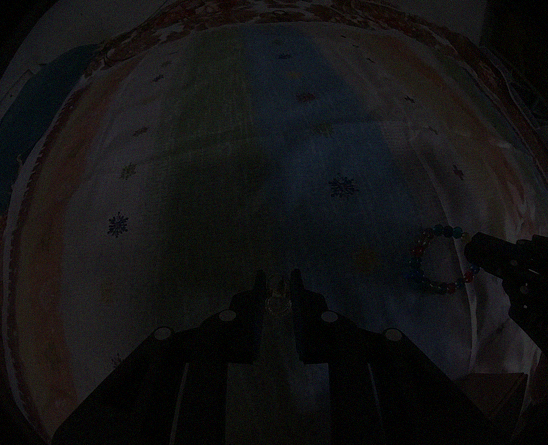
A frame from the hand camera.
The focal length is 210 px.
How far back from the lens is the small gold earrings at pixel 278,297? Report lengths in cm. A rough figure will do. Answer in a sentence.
Looking through the camera, the small gold earrings at pixel 278,297 is about 11 cm away.
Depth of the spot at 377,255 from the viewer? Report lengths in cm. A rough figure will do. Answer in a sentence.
The distance between the lens and the spot at 377,255 is 13 cm.
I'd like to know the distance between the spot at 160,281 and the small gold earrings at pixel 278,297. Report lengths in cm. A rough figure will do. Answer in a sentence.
The distance from the spot at 160,281 to the small gold earrings at pixel 278,297 is 8 cm.
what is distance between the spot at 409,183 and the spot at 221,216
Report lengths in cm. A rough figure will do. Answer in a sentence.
The estimated distance from the spot at 221,216 to the spot at 409,183 is 16 cm.
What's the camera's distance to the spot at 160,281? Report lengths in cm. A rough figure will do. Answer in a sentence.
The spot at 160,281 is at a depth of 12 cm.
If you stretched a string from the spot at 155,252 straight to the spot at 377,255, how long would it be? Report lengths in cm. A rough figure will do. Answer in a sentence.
Measured point to point, the spot at 155,252 and the spot at 377,255 are 16 cm apart.
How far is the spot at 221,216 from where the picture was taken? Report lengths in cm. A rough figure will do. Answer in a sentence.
The z-distance from the camera to the spot at 221,216 is 15 cm.
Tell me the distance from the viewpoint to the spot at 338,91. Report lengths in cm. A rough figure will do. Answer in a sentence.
The spot at 338,91 lies at roughly 20 cm from the camera.
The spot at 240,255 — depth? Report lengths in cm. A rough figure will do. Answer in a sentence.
The estimated depth of the spot at 240,255 from the camera is 13 cm.
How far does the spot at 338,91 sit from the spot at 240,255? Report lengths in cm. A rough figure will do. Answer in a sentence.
The actual distance between the spot at 240,255 and the spot at 338,91 is close to 20 cm.
